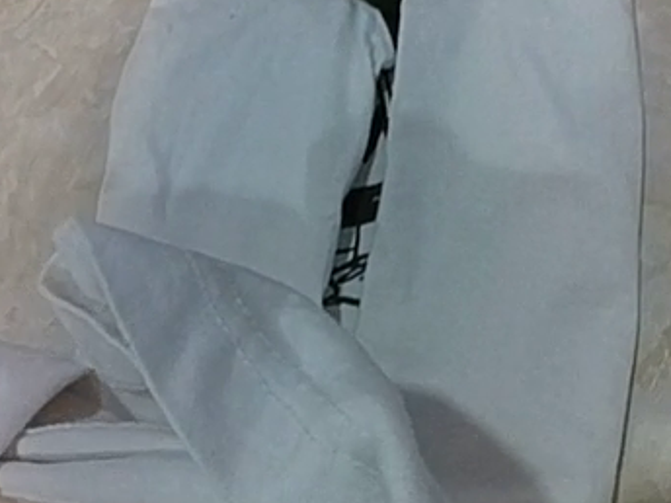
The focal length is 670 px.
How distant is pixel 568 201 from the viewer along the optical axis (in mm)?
231

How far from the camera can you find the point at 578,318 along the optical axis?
22.1 cm

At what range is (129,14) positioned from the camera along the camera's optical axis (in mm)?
345

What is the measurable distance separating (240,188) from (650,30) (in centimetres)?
18.5

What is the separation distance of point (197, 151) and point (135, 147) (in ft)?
0.126

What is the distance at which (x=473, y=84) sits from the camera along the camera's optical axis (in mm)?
256

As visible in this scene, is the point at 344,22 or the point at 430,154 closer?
the point at 430,154

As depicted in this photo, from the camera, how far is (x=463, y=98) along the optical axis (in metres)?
0.257

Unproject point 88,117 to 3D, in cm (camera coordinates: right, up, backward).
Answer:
(-13.3, 7.0, -33.6)

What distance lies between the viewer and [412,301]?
0.246 metres

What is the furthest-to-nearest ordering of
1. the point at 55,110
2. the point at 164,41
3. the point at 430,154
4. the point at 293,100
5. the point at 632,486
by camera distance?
1. the point at 55,110
2. the point at 164,41
3. the point at 293,100
4. the point at 430,154
5. the point at 632,486

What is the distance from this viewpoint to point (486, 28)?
0.844 feet

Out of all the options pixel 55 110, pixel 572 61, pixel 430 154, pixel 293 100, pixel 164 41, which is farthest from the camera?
pixel 55 110

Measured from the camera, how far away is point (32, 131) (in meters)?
0.351

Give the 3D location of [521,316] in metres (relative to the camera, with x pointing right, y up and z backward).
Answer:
(0.066, -0.023, -0.229)

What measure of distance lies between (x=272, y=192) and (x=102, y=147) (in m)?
0.108

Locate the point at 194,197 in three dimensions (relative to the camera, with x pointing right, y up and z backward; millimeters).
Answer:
(-63, 24, -294)

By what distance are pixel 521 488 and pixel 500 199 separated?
105mm

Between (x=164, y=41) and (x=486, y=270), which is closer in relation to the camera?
(x=486, y=270)

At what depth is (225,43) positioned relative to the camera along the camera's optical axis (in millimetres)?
306

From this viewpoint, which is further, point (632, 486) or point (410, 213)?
point (410, 213)

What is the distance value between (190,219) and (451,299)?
123 mm
